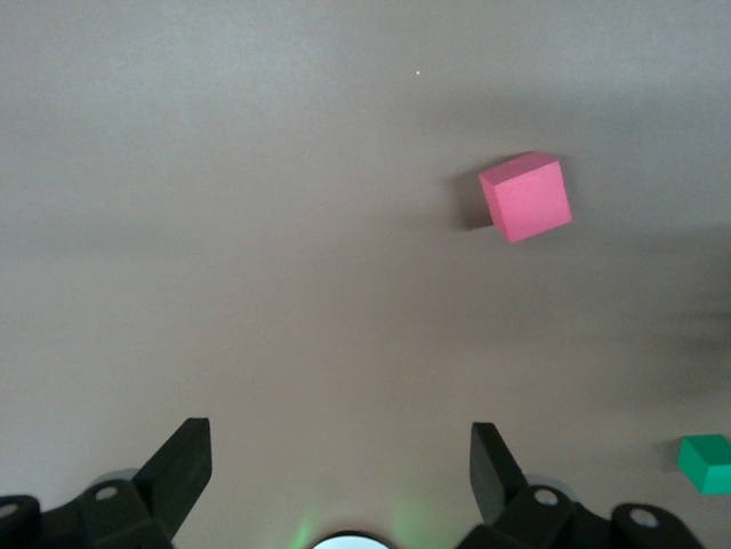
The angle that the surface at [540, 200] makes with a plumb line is 89°.
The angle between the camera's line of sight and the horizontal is 67°.
